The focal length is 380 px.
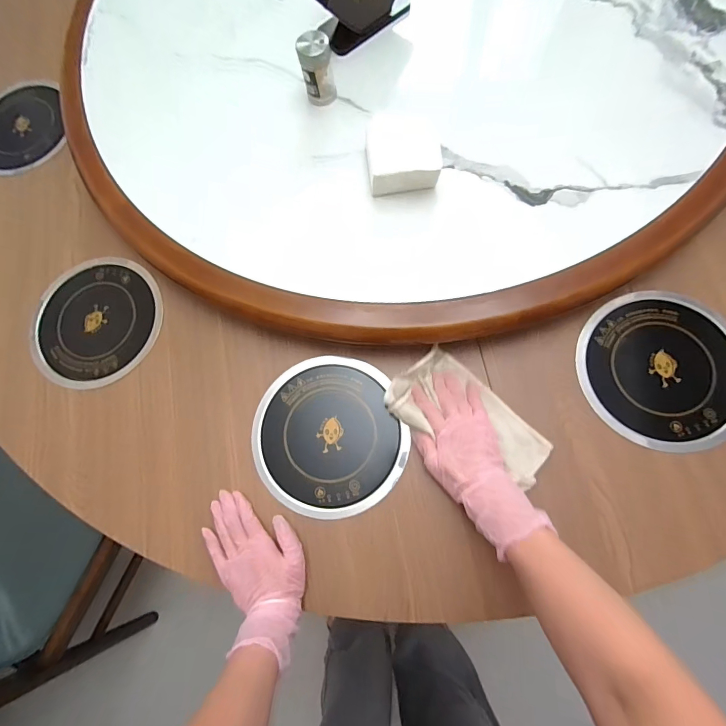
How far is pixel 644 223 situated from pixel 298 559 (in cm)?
61.5

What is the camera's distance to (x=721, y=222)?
1.824 ft

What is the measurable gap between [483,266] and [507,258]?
0.03 m

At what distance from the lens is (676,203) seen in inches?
19.41

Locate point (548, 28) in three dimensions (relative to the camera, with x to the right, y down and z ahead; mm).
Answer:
(286, -516, 587)

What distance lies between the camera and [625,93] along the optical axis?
547mm

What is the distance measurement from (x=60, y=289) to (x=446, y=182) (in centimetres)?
63.4

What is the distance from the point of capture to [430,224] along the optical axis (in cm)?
52.6

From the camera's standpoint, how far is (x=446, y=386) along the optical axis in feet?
1.71

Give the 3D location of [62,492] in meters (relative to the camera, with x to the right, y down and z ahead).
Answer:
(-0.439, 0.189, 0.558)

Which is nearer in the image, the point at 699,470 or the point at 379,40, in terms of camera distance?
the point at 699,470

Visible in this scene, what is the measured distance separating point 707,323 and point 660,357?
0.08 meters

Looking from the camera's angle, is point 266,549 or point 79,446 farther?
point 79,446

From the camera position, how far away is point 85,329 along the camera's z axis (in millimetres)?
609

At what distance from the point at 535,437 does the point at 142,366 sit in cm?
57.8

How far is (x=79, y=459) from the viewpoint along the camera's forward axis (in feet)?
1.85

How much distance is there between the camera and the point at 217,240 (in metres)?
0.54

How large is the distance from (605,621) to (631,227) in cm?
45.1

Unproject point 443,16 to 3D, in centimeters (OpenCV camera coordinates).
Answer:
(12.7, -54.7, 60.1)

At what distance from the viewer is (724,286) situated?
54.2 centimetres

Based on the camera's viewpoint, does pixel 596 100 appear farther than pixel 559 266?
Yes
